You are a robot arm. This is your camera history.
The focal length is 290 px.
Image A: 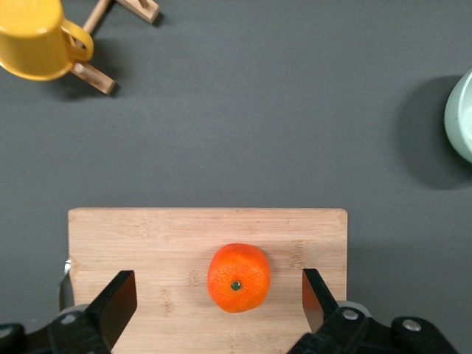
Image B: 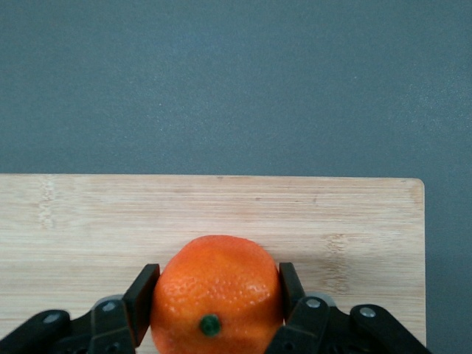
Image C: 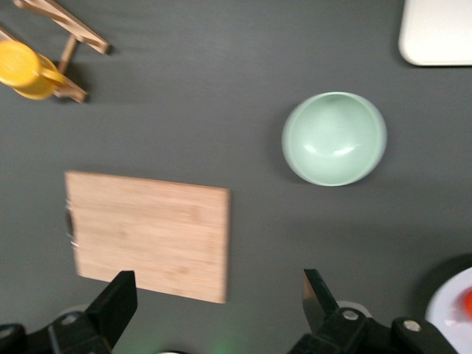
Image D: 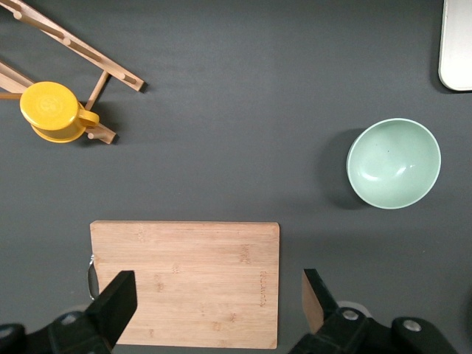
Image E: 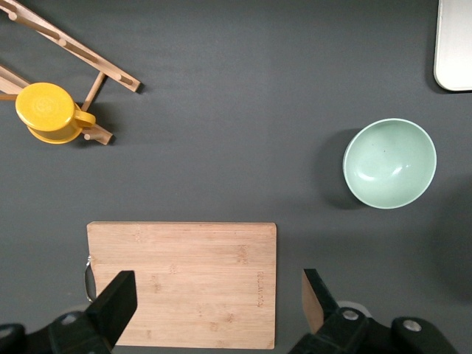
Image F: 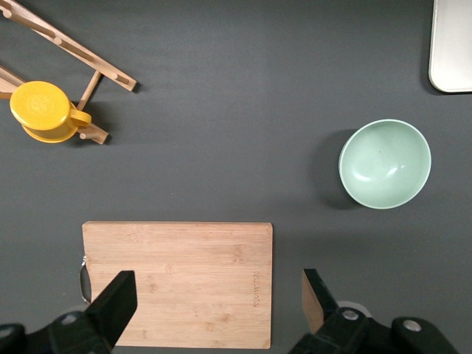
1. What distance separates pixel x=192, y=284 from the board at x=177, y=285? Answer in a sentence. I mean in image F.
The actual distance between pixel x=192, y=284 and the board at x=177, y=285 is close to 27 millimetres.
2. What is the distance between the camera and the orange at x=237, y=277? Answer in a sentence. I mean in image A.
The orange at x=237, y=277 has a depth from the camera of 281 millimetres.
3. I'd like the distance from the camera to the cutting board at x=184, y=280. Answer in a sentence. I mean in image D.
The camera's distance to the cutting board at x=184, y=280 comes out to 507 millimetres.
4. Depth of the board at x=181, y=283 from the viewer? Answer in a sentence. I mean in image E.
The depth of the board at x=181, y=283 is 508 millimetres.
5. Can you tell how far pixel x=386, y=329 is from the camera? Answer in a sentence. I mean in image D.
The depth at pixel x=386, y=329 is 104 millimetres.
